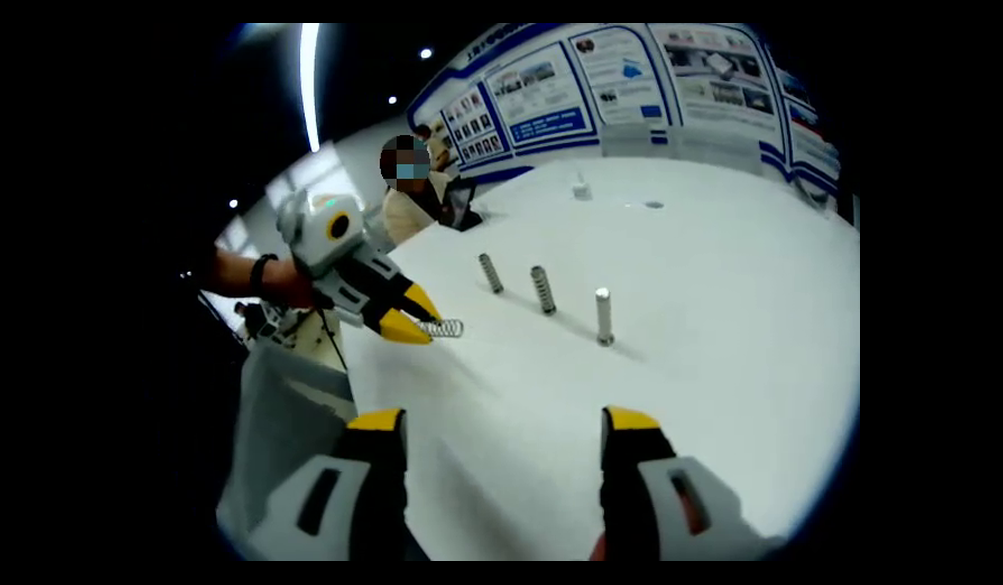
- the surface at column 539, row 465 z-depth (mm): 140
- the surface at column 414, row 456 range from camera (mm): 171
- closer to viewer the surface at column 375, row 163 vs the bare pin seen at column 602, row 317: bare pin seen at column 602, row 317
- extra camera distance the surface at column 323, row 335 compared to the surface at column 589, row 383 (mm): 2114
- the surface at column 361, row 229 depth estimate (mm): 198
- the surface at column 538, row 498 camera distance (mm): 119
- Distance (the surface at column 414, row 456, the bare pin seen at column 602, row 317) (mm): 210
